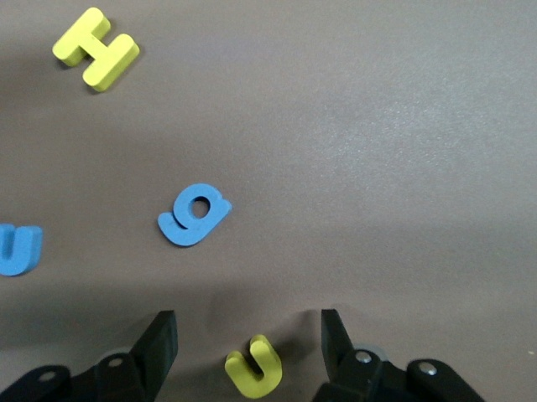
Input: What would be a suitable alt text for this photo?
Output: Colourful toy letters lie scattered on a plain grey-brown surface in front of a robot gripper.
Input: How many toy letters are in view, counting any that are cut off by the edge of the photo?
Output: There are four toy letters in view.
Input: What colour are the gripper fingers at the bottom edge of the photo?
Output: The gripper fingers are black.
Input: Describe the move, relative to the hand, that would put the fingertips at the small yellow u-shaped letter located at (270, 370).
Output: Right: 1.1 cm; down: 1.9 cm; back: 1.3 cm
